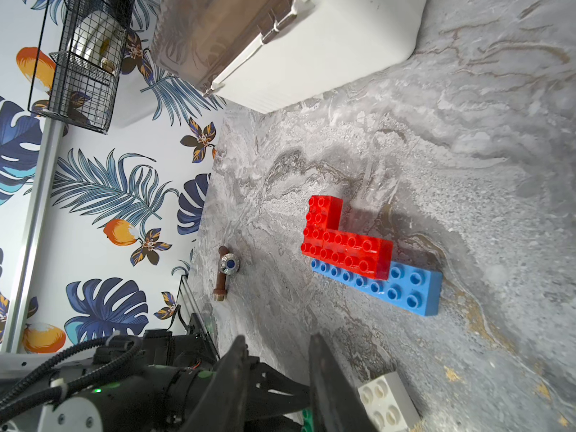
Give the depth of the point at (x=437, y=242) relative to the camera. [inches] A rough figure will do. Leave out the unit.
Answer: 8
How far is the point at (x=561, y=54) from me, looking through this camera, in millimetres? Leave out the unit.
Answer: 162
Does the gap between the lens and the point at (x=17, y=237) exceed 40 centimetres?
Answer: Yes
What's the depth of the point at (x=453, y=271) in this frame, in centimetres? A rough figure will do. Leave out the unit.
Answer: 19
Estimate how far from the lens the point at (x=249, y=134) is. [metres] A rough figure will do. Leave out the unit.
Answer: 0.55
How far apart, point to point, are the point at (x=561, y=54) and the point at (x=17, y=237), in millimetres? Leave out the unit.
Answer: 951
